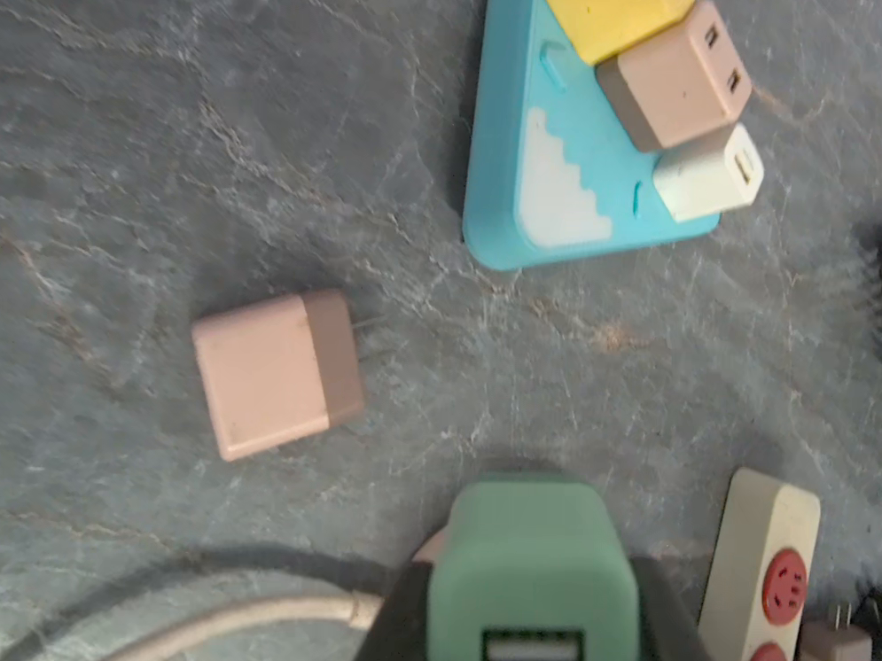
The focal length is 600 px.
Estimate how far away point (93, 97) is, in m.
0.18
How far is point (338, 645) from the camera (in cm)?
21.7
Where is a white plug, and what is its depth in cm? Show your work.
Pixel: (712, 171)
Edges: (661, 197), (760, 155)
Span in pixels = √((760 - 661)² + (197 - 155)²) = 108 px
Actual span ≈ 4.2 cm
Depth = focal length · actual span / span in pixels = 600 · 4.2 / 108 = 23.3 cm
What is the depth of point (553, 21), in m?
0.23
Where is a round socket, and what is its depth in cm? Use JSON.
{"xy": [788, 574], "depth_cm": 31.2}
